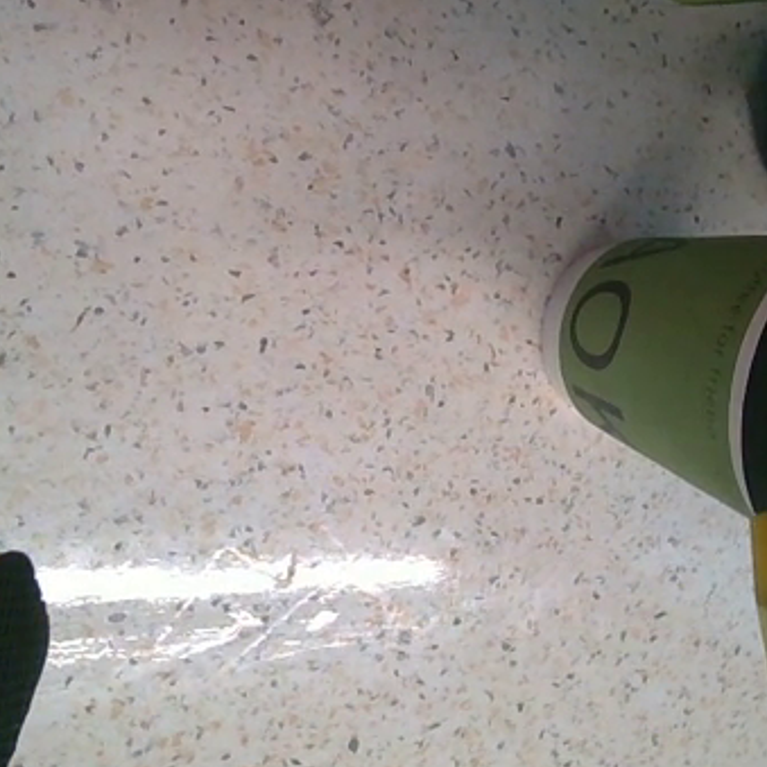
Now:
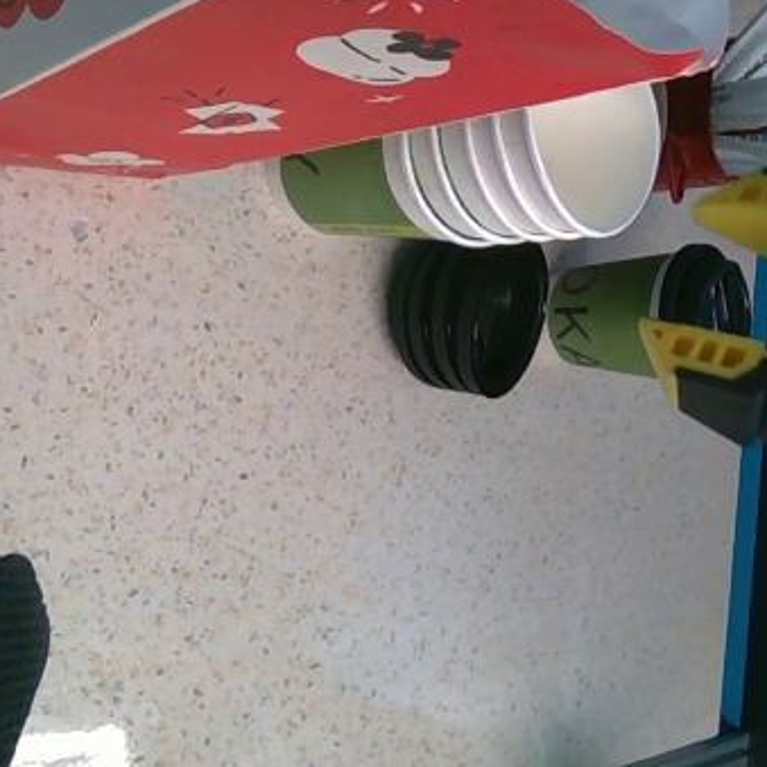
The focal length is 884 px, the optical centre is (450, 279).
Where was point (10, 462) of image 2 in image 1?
[244, 347]
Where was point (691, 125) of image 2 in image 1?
out of view
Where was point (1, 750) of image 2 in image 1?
on the gripper
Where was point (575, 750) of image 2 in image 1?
out of view
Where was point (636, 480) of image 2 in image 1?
out of view
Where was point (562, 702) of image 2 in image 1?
out of view
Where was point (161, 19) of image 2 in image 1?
out of view
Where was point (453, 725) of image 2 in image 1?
out of view
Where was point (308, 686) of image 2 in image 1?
[652, 641]
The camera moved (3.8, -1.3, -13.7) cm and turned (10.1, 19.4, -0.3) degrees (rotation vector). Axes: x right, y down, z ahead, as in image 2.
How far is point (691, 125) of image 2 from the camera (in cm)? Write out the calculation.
In image 1: out of view, so can't triangulate
Depth ≈ 54.1 cm
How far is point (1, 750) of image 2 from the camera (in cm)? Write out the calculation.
In image 1: it moves with the camera, so can't triangulate
Depth ≈ 8.6 cm
